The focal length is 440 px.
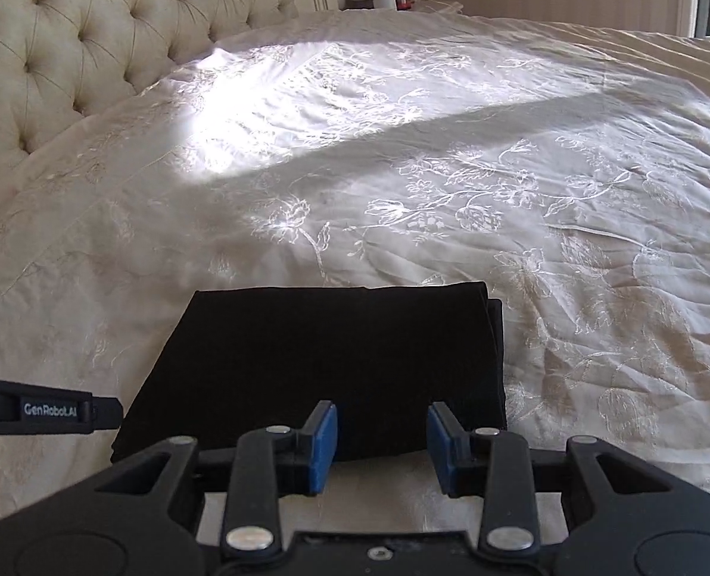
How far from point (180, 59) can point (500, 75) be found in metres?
0.849

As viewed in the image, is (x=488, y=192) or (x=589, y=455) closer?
(x=589, y=455)

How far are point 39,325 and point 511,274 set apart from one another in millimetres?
580

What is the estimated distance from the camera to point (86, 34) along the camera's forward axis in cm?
80.1

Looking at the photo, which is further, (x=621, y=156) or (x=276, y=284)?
(x=621, y=156)

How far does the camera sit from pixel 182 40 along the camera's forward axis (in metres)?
1.045

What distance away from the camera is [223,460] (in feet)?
0.275

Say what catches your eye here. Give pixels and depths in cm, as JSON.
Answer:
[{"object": "pants", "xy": [323, 366], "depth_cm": 36.8}, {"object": "tufted headboard", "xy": [72, 62], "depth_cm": 80.3}]

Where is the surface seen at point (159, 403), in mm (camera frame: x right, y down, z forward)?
(-177, 102, 366)

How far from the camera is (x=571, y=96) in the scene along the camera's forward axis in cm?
73.9

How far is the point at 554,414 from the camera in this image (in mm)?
314

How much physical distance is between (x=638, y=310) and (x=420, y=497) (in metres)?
0.266

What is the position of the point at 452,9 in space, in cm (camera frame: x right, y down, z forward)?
(41.6, -126.2, 169.3)

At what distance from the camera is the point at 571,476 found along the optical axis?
0.243 ft

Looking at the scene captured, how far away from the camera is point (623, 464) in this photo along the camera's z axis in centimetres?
7.0

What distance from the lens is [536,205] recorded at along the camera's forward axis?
49.2 centimetres

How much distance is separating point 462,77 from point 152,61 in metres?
0.797

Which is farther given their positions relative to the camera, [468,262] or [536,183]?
[536,183]
